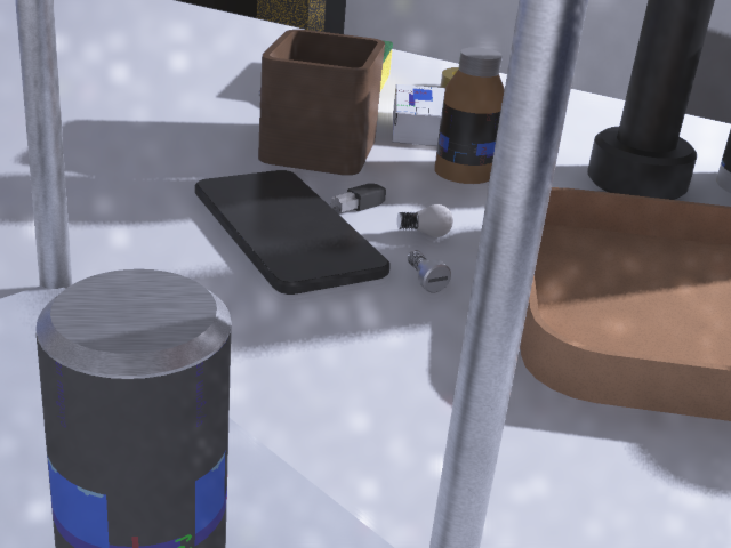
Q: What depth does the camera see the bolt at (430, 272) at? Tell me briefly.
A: Looks like 56.3 centimetres.
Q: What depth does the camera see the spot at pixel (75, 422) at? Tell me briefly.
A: Looks like 25.0 centimetres.
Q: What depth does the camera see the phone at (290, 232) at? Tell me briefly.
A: Looks like 60.9 centimetres.
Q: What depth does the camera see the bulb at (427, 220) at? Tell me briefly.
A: Looks like 62.7 centimetres.
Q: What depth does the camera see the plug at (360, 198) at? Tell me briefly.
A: Looks like 65.9 centimetres.
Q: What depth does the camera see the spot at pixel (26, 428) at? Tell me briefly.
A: Looks like 41.8 centimetres.
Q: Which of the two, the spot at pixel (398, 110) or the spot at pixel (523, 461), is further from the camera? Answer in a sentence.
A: The spot at pixel (398, 110) lies farther out.
